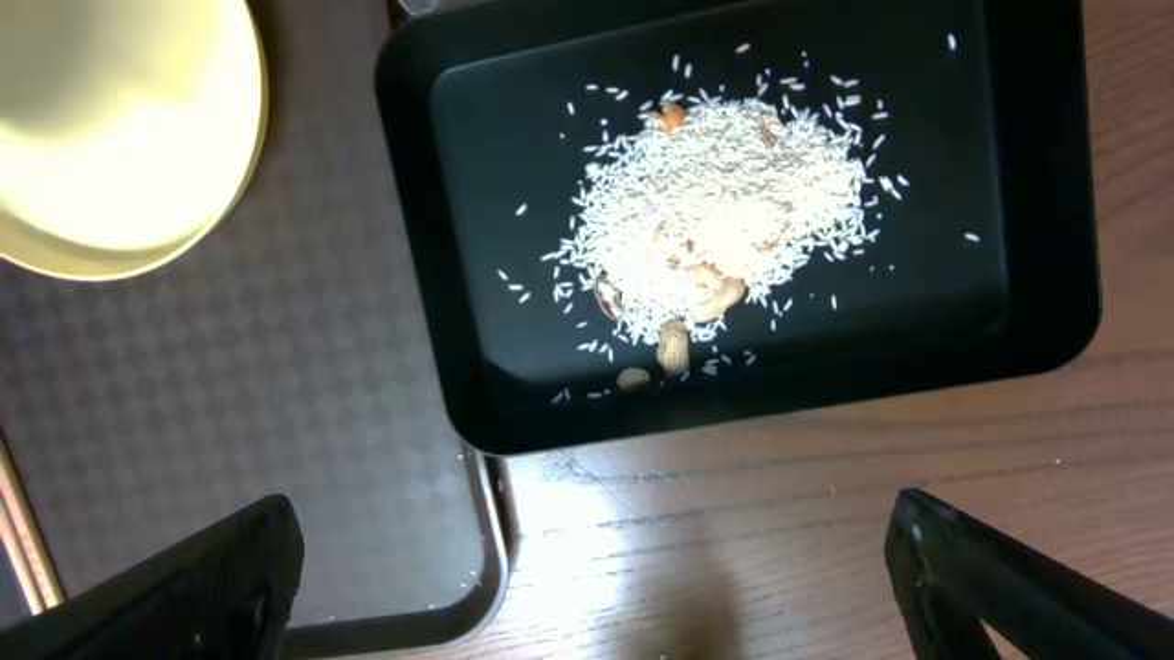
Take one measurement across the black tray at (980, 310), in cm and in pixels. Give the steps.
True span ≈ 27.8 cm
Opposite edges: (411, 242), (1087, 139)
Span in pixels = √((1087 - 411)² + (242 - 139)²) = 684 px
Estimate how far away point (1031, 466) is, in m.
0.28
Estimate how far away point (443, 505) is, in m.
0.31
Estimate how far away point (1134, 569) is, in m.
0.29
